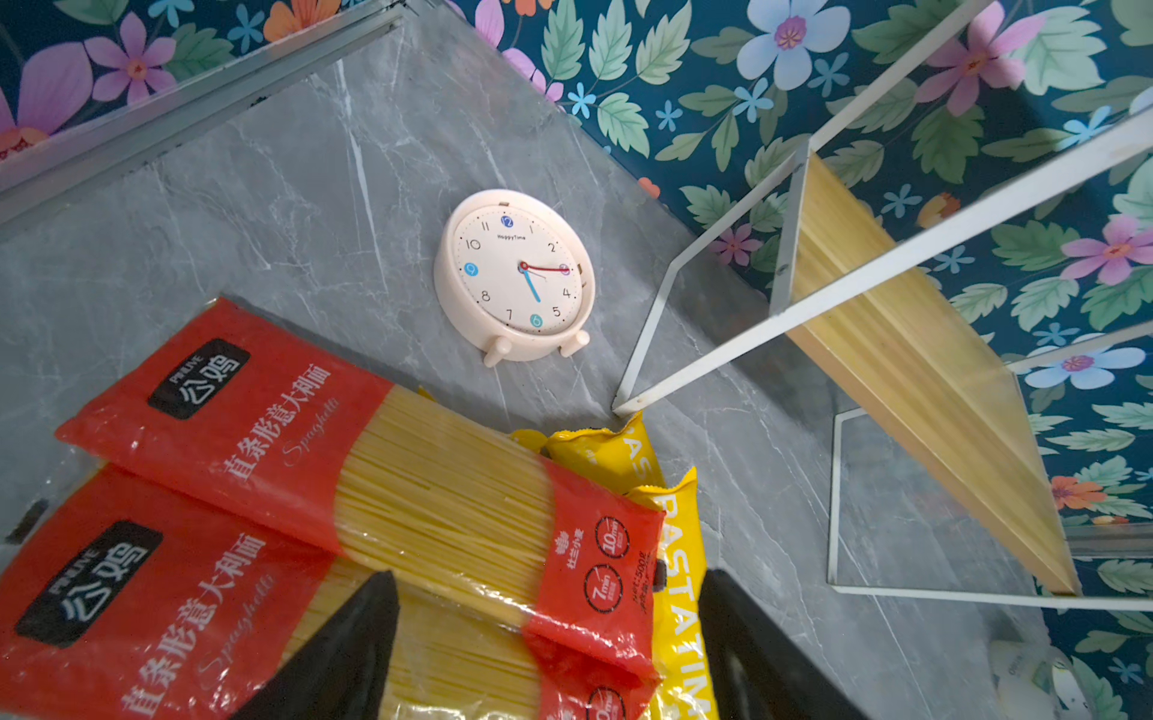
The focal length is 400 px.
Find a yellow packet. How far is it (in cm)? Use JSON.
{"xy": [614, 458], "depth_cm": 29.1}
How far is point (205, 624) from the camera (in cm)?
15.7
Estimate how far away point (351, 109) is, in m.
0.323
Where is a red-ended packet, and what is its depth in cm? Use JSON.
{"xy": [242, 418], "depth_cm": 18.7}
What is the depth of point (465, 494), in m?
0.212
